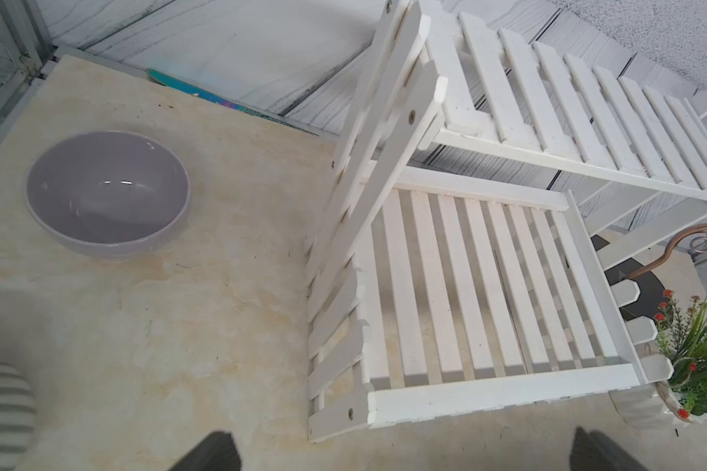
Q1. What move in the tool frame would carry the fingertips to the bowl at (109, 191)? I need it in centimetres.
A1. 27.5cm left; 2.9cm down; 26.3cm forward

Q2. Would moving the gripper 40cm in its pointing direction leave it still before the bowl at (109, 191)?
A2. no

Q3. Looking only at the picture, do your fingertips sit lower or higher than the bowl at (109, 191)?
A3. lower

